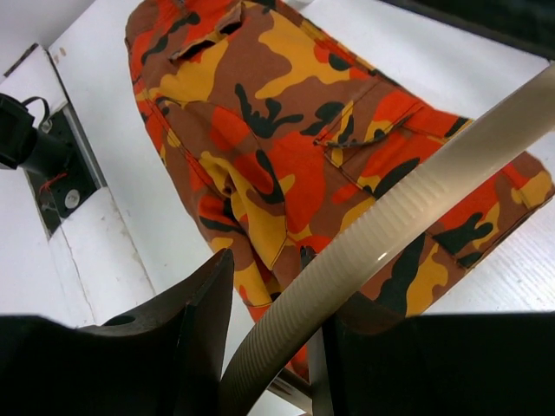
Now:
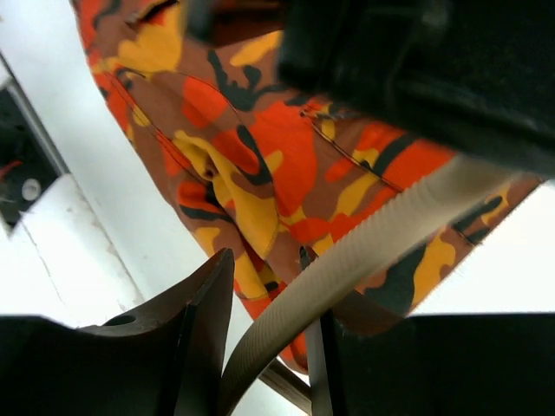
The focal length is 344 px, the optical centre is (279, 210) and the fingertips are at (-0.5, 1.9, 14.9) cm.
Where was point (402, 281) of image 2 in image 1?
[396, 296]
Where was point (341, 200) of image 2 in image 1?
[344, 221]
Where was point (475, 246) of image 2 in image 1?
[468, 270]
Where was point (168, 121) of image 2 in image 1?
[196, 144]
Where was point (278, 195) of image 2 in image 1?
[289, 213]
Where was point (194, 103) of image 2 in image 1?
[220, 129]
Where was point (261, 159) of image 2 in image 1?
[275, 180]
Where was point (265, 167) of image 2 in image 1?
[279, 188]
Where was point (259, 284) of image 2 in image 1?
[265, 293]
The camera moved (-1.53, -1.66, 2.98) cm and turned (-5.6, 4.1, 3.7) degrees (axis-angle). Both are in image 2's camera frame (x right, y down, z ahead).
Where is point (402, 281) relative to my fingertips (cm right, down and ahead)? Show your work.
In image 1: (396, 296)
Lens distortion: small
With the camera's turn undone = (396, 296) rotated by (5.6, -4.1, -3.7) degrees = (371, 253)
Parallax in x = 371 - 402 = -31 px
Pixels from centre = 371 - 279 = 92 px
Depth = (focal length · move right - pixels from centre · move ahead) / parallax = (344 · (-1.53) - 92 · 2.98) / (-31) = (-526.32 - 274.16) / (-31) = -800.48 / (-31) = 25.8 cm
Right of the camera = (x - centre x) · depth / focal length = (402 - 279) · 25.8 / 344 = 9.2 cm
Down from the camera = (y - centre y) · depth / focal length = (281 - 210) · 25.8 / 344 = 5.3 cm
Offset = (right, down, depth) - fingertips = (9.2, 5.3, 25.8) - (-0.5, 1.9, 14.9) = (9.7, 3.4, 10.9) cm
Between the fingers? no
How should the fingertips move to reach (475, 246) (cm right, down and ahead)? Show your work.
In image 1: (468, 270)
Lens distortion: small
With the camera's turn undone = (468, 270) rotated by (5.6, -4.1, -3.7) degrees = (438, 223)
Parallax in x = 438 - 475 = -37 px
Pixels from centre = 438 - 279 = 159 px
Depth = (focal length · move right - pixels from centre · move ahead) / parallax = (344 · (-1.53) - 159 · 2.98) / (-37) = (-526.32 - 473.82) / (-37) = -1000.14 / (-37) = 27.0 cm
Right of the camera ≈ 15.6 cm
Down from the camera ≈ 2.9 cm
Offset = (right, down, depth) - fingertips = (15.6, 2.9, 27.0) - (-0.5, 1.9, 14.9) = (16.1, 1.0, 12.1) cm
Between the fingers? no
